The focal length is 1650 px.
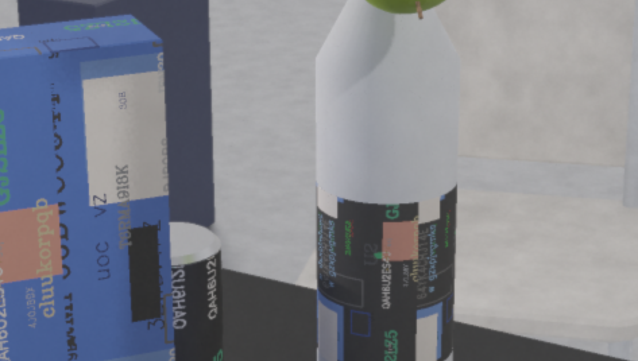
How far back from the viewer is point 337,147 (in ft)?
3.252

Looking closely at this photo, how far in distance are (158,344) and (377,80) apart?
20.9 cm

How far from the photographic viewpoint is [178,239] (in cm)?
102.6

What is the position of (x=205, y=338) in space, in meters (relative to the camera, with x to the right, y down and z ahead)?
(-0.071, 0.099, 1.025)

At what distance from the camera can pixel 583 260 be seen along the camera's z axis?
85.24 inches

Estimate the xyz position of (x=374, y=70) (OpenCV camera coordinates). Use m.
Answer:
(0.032, -0.064, 0.965)

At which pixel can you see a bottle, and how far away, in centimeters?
(386, 217), 99.4 centimeters

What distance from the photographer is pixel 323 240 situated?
3.366 feet

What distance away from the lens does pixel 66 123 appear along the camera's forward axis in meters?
0.814

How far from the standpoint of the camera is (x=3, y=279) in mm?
828

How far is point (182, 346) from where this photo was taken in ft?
3.338

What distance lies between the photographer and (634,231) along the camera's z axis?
2.261 m
